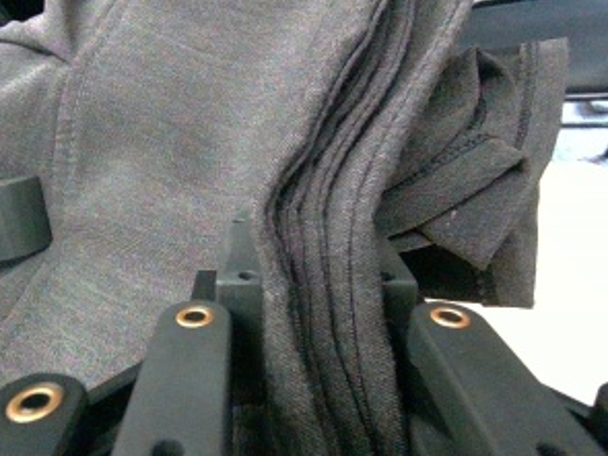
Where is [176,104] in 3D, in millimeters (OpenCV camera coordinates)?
(-38, -37, 131)

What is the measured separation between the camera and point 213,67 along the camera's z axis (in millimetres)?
132

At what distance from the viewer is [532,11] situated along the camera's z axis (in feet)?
3.507

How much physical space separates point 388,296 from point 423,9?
6.0cm

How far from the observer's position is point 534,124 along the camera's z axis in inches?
5.21

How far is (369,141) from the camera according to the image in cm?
9.3

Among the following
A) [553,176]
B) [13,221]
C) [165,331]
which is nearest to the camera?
[165,331]

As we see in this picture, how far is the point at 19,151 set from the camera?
11.8 centimetres

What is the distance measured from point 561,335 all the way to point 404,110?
30.0 centimetres

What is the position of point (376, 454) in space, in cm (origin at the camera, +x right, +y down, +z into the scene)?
(1.1, 3.5, 7.1)

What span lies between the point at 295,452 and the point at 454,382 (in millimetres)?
28

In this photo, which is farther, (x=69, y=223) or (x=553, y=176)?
(x=553, y=176)

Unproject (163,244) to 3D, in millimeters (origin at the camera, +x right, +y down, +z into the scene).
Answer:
(-36, 4, 111)

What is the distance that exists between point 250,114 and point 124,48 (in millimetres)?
55

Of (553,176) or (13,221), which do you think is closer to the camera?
(13,221)

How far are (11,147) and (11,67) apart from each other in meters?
0.035

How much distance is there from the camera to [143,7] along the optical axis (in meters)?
0.144

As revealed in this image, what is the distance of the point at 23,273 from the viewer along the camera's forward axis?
4.21 inches

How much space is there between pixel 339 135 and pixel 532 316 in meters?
0.306

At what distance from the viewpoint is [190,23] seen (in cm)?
13.8

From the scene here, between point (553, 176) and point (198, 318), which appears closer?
point (198, 318)

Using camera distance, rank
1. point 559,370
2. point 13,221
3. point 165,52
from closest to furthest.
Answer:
point 13,221 < point 165,52 < point 559,370

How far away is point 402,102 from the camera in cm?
9.4
